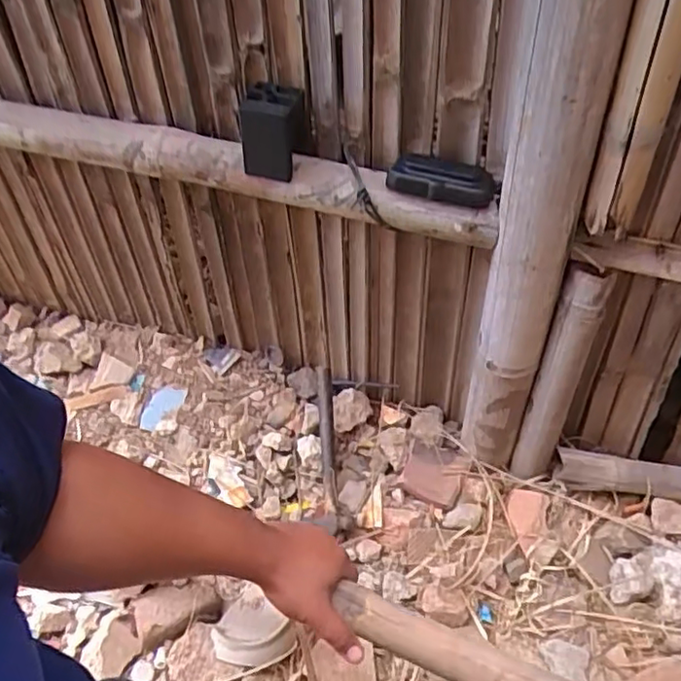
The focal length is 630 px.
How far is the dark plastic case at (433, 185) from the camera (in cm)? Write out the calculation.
Opposite edges: (389, 169), (495, 191)
Actual span ≈ 11.5 cm
Span in pixels = sqrt((495 - 389)^2 + (191 - 169)^2) = 108 px
Depth = focal length * actual span / span in pixels = 630 * 11.5 / 108 = 67.1 cm
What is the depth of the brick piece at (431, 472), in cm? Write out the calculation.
Opposite edges: (404, 465), (462, 485)
Actual span ≈ 8.5 cm
Span in pixels = sqrt((462 - 404)^2 + (485 - 465)^2) = 61 px
Depth = focal length * actual span / span in pixels = 630 * 8.5 / 61 = 87.8 cm
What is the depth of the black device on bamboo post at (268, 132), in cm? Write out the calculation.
Opposite edges: (272, 83), (272, 180)
Actual span ≈ 10.4 cm
Span in pixels = 180 - 83 = 97 px
Depth = focal length * actual span / span in pixels = 630 * 10.4 / 97 = 67.5 cm
